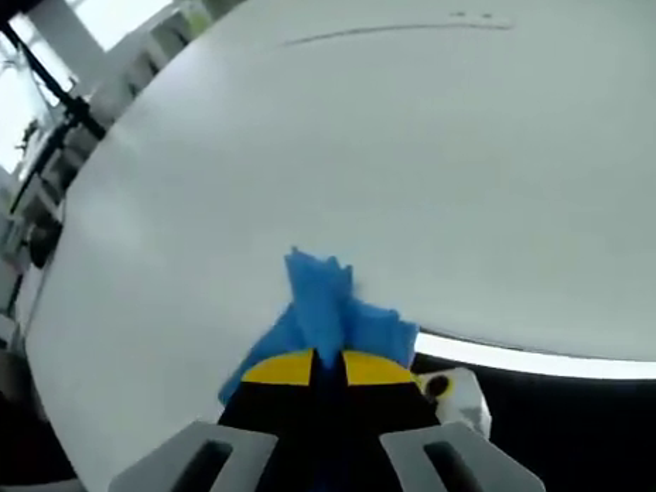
Q: I'm checking: the surface at (151,27) further than 620 cm from the camera? Yes or no?
A: No
Q: How much distance lies between the surface at (126,13) and the surface at (252,252), point to point in cm?
A: 503.7 cm
Q: What depth does the camera see the surface at (195,64) at in cm?
A: 46.3 cm
Q: Please determine how far apart the surface at (427,43) and the surface at (323,54) are. Give it in cm.
A: 12.0 cm
Q: Need depth of the surface at (252,252) from the camera. Give it in cm.
A: 18.9 cm
Q: The surface at (299,37) is how far from the camera in cm?
A: 34.3 cm
Q: the surface at (323,54) vs the surface at (126,13), which is further away
A: The surface at (126,13)
Q: depth from camera for the surface at (427,43)
Give it in cm.
A: 23.8 cm
